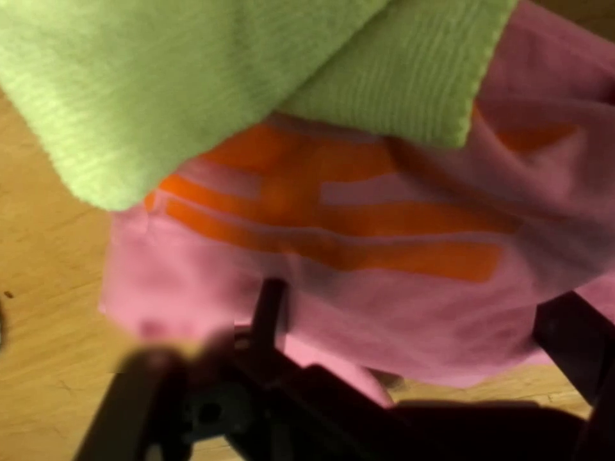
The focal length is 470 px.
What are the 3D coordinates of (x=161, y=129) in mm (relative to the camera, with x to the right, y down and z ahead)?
(-33, -23, 107)

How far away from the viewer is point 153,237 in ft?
0.55

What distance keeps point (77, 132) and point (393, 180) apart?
79mm

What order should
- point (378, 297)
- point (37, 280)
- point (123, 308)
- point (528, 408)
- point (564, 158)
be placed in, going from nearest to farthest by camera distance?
point (528, 408) → point (564, 158) → point (378, 297) → point (123, 308) → point (37, 280)

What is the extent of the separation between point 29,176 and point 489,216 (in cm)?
16.4

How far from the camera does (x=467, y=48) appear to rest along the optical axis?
0.291 feet

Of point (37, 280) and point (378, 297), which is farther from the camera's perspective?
point (37, 280)

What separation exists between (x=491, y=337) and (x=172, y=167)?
0.11 metres

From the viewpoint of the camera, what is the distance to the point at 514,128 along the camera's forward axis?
0.398ft

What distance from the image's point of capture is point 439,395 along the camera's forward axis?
243 mm

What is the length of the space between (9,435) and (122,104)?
0.35 metres

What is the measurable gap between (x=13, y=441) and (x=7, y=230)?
0.771 ft

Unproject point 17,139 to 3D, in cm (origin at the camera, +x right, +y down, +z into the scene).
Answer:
(-10.2, -3.2, 17.0)

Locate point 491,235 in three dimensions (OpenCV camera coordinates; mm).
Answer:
(50, 1, 126)

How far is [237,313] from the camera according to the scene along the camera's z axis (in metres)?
0.17

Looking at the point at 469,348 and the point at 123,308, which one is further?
the point at 123,308

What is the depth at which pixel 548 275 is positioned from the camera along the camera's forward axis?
127 millimetres

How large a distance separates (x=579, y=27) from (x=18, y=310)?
26.3 cm

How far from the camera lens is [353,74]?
0.329ft

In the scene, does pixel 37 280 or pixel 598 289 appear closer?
pixel 598 289

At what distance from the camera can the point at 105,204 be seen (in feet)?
0.39

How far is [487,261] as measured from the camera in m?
0.13

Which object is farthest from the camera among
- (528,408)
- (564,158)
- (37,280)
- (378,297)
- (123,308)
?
(37,280)
